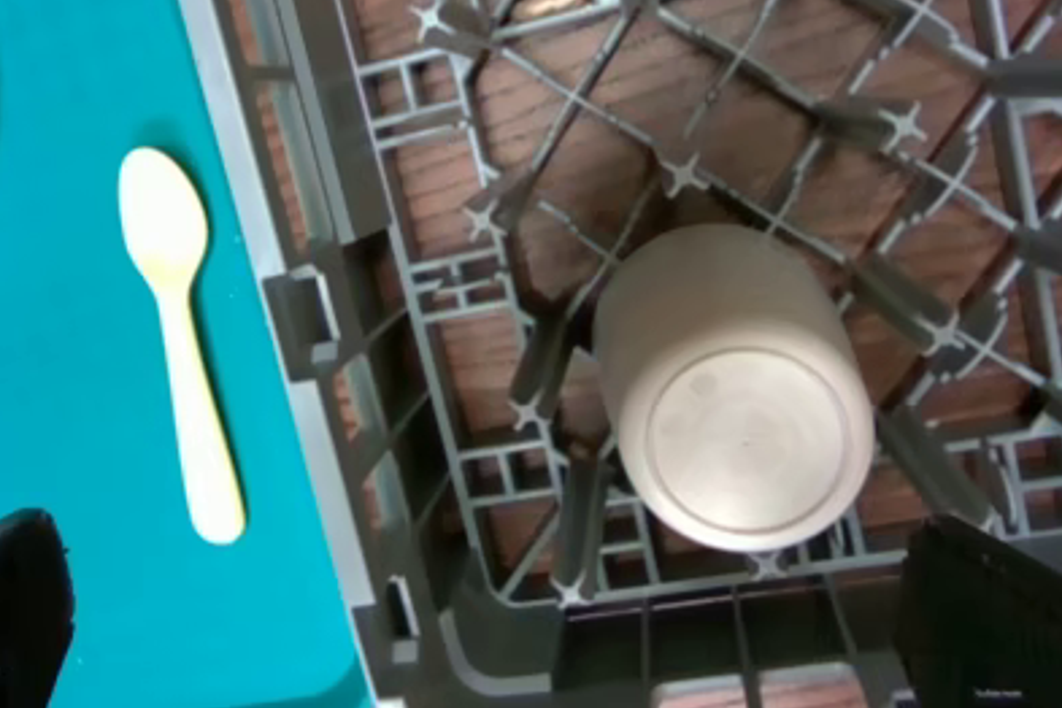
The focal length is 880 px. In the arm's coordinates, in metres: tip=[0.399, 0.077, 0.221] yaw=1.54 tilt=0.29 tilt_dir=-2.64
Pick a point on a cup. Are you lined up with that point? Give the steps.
Cup: at (733, 376)
Going straight down, the gripper lands at: (578, 233)
Gap right in the image ≈ 0.039 m
Gap up in the image ≈ -0.013 m
Image right, in the arm's axes = (cos(yaw), sin(yaw)) = (cos(1.54), sin(1.54)) = (0.031, 1.000)
Image up, in the arm's axes = (-sin(yaw), cos(yaw)) = (-1.000, 0.031)
Move = gap right · image right + gap up · image up = 0.039 · (0.031, 1.000) + (-0.013) · (-1.000, 0.031) = (0.014, 0.039) m
Goal = tip + move = (0.399, 0.077) + (0.014, 0.039) = (0.413, 0.116) m
Length of the move = √(0.014² + 0.039²) = 0.041 m
Lined up (within 0.02 m)? 0.041 ≥ 0.02, so no
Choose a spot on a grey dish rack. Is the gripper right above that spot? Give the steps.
Grey dish rack: at (539, 633)
Going straight down, the gripper lands at: (578, 233)
Gap right in the image ≈ -0.009 m
Gap up in the image ≈ -0.139 m
Image right, in the arm's axes = (cos(yaw), sin(yaw)) = (cos(1.54), sin(1.54)) = (0.031, 1.000)
Image up, in the arm's axes = (-sin(yaw), cos(yaw)) = (-1.000, 0.031)
Move = gap right · image right + gap up · image up = -0.009 · (0.031, 1.000) + (-0.139) · (-1.000, 0.031) = (0.139, -0.013) m
Goal = tip + move = (0.399, 0.077) + (0.139, -0.013) = (0.538, 0.064) m
Length of the move = √(0.139² + (-0.013)²) = 0.140 m
Lined up (within 0.02 m)? 0.140 ≥ 0.02, so no
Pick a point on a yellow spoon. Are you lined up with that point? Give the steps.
Yellow spoon: at (155, 190)
Going straight down, the gripper lands at: (578, 233)
Gap right in the image ≈ -0.158 m
Gap up in the image ≈ 0.011 m
Image right, in the arm's axes = (cos(yaw), sin(yaw)) = (cos(1.54), sin(1.54)) = (0.031, 1.000)
Image up, in the arm's axes = (-sin(yaw), cos(yaw)) = (-1.000, 0.031)
Move = gap right · image right + gap up · image up = -0.158 · (0.031, 1.000) + 0.011 · (-1.000, 0.031) = (-0.016, -0.158) m
Goal = tip + move = (0.399, 0.077) + (-0.016, -0.158) = (0.383, -0.081) m
Length of the move = √((-0.016)² + (-0.158)²) = 0.159 m
Lined up (within 0.02 m)? 0.159 ≥ 0.02, so no
